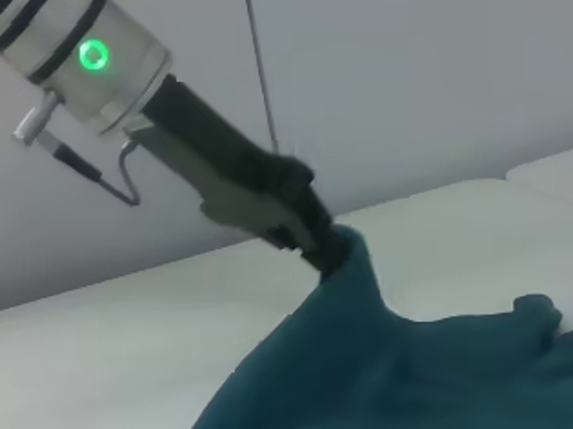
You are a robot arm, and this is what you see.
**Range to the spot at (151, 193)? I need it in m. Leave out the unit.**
0.863

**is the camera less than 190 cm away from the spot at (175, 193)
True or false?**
true

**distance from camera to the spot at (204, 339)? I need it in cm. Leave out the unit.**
69.8

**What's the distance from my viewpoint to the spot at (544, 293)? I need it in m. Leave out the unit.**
0.669

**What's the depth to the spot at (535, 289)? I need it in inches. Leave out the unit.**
26.7

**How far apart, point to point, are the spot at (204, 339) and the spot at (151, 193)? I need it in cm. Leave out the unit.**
19.7

